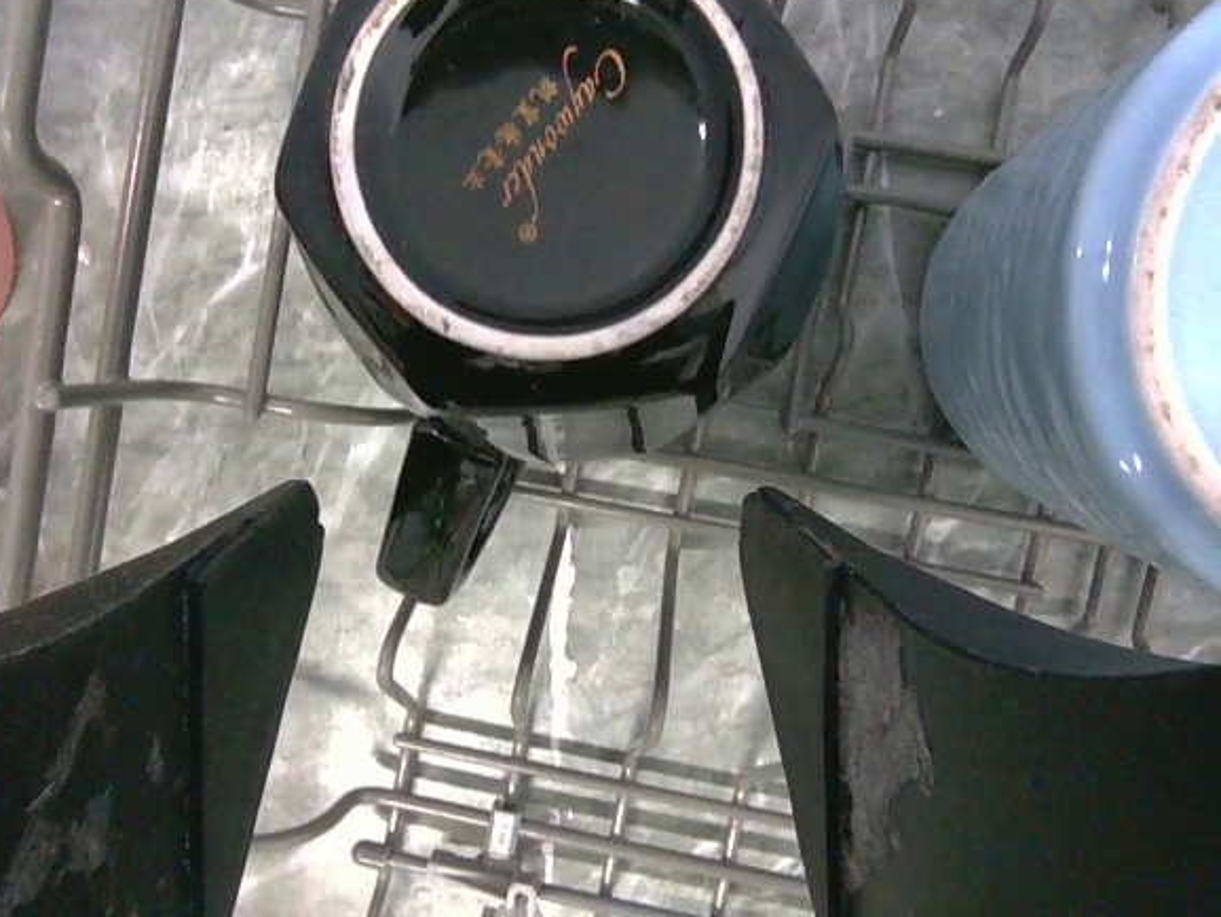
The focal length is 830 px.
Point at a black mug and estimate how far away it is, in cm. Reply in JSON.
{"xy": [560, 157], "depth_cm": 9.4}
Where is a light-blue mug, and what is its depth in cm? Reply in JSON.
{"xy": [1074, 284], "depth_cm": 11.5}
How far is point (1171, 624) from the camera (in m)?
0.205
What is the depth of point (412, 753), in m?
0.222
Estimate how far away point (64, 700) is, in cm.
6.8
